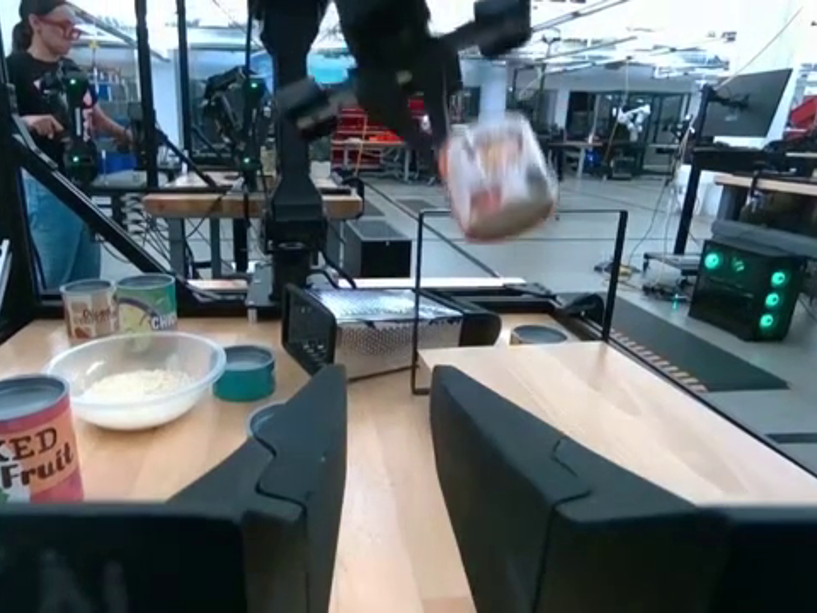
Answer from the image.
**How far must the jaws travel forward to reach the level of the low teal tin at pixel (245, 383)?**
36.7cm from the fingertips.

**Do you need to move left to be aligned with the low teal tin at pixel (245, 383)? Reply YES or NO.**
YES

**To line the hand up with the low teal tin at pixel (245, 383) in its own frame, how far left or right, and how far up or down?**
Move 10.2cm left and 19.9cm down.

